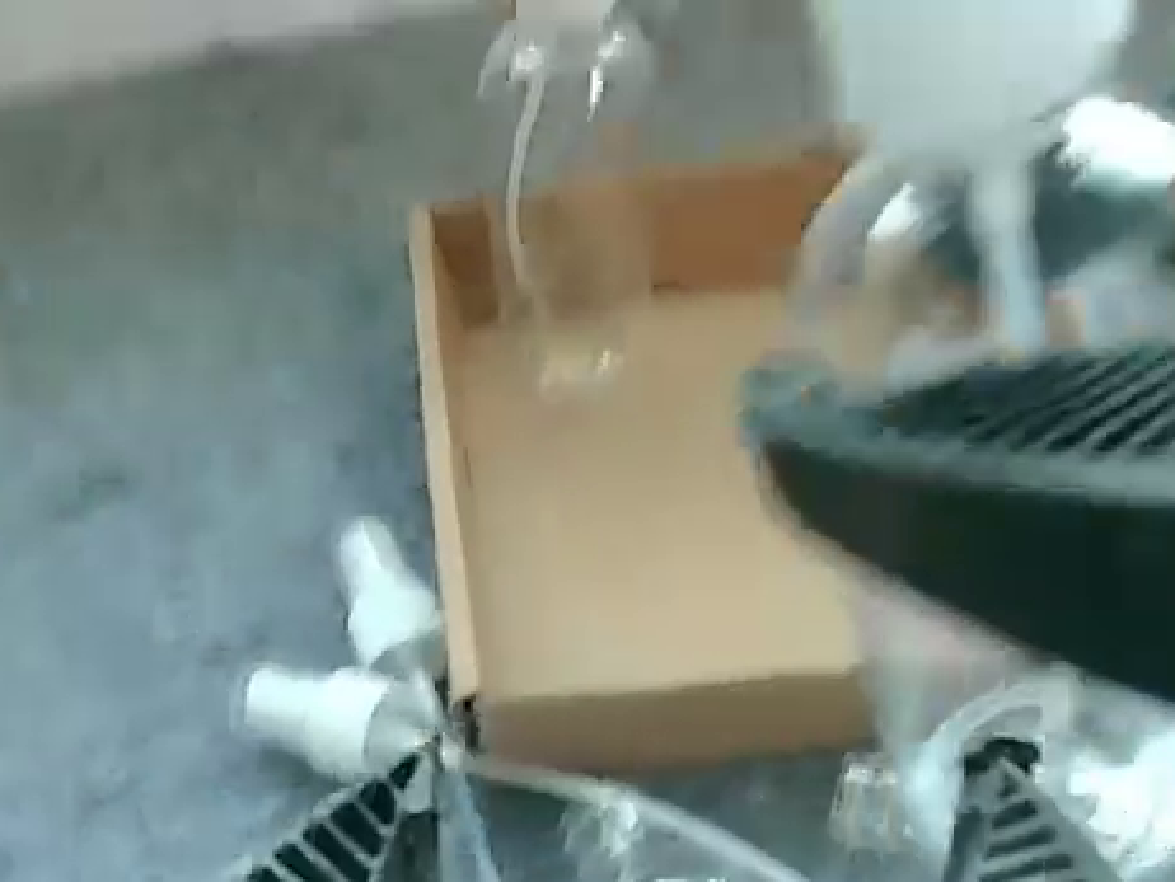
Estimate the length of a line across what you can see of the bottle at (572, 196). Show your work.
Physical span ≈ 3.5 cm
Edge pixels: (494, 196), (637, 196)
Apparent span = 637 − 494 = 143 px
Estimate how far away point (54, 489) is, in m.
0.326
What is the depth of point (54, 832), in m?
0.269
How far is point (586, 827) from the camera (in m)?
0.254
